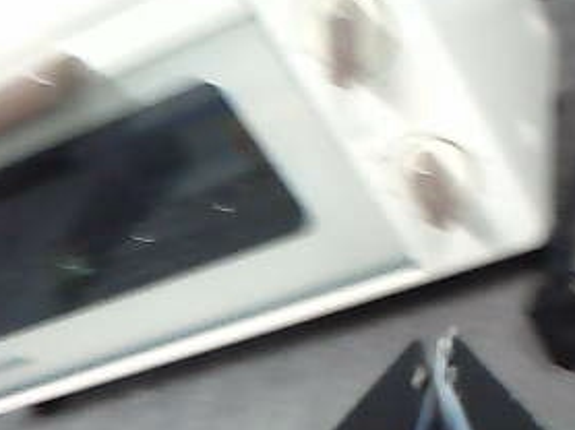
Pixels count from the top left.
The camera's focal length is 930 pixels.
**Question:** Estimate the distance from the camera to the spot at (480, 11). I need it in millimetres.
**Answer:** 417

**Question:** Estimate the distance from the camera to the spot at (571, 85). I need it in millimetres.
**Answer:** 555

**Question:** Estimate the distance from the camera to the spot at (532, 195). I need it in millimetres.
**Answer:** 394

**Question:** Estimate the distance from the camera to the spot at (286, 114). I need it in millimetres.
**Answer:** 396

